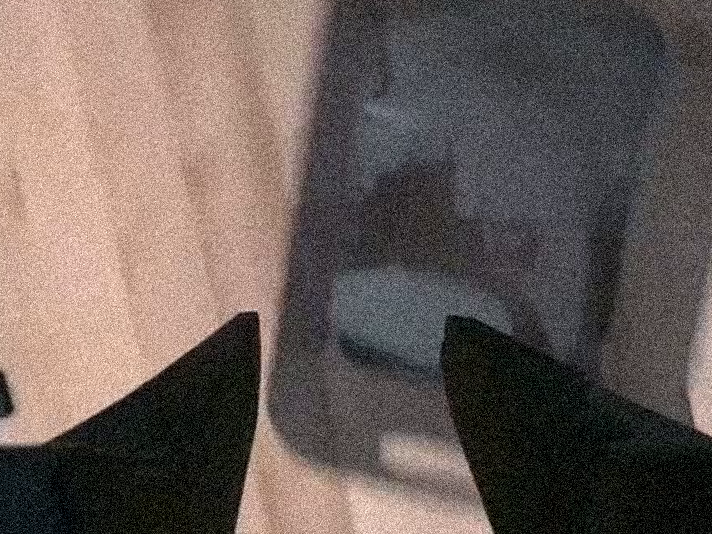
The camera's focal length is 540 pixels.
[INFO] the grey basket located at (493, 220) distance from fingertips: 147 millimetres
